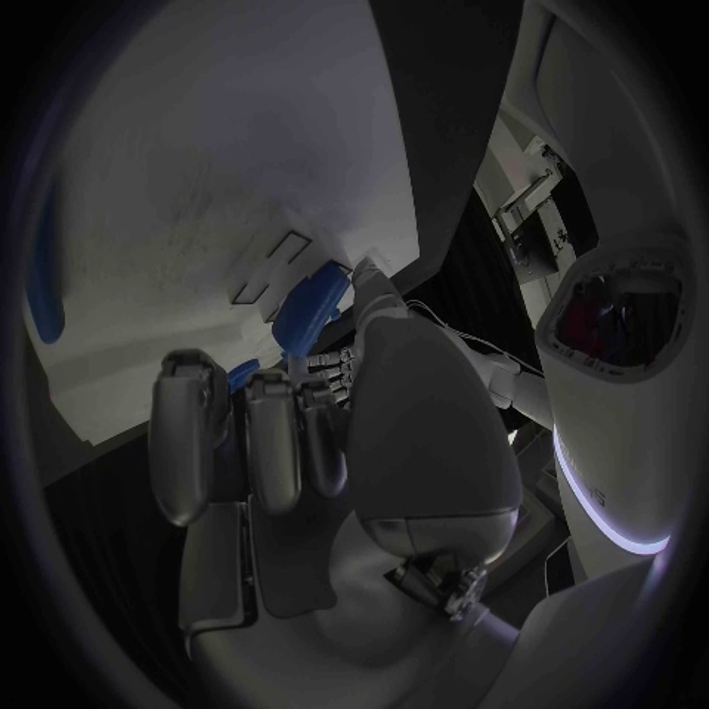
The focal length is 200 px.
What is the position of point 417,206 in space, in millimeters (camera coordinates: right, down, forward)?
(62, -108, 156)

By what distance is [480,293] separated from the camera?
3.653 ft

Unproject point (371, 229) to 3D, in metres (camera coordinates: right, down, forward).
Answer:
(0.019, -0.083, 0.153)

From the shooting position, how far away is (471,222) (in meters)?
1.046

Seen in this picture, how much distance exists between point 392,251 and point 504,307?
4.218ft

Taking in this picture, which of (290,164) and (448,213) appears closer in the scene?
(290,164)

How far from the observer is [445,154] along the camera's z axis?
10.4 centimetres

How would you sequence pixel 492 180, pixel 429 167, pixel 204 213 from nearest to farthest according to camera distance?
pixel 204 213
pixel 429 167
pixel 492 180

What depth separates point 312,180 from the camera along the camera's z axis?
80mm

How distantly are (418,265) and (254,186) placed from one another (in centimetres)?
37.9

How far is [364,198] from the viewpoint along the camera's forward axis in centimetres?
11.3

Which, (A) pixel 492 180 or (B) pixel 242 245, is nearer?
(B) pixel 242 245

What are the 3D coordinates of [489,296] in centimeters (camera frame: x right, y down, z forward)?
(92.1, -30.4, 109.1)

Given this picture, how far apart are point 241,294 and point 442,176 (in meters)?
0.168

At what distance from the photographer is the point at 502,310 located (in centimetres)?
106.7

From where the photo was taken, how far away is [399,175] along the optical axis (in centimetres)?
10.7

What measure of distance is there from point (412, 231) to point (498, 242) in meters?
1.303

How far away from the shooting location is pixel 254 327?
0.193m

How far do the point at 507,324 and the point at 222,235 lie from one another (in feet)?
4.879

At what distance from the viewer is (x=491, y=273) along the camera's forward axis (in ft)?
3.491

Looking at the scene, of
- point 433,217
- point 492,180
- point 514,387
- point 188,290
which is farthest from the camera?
point 492,180

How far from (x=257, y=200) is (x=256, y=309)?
102 mm

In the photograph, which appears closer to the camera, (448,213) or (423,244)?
(448,213)
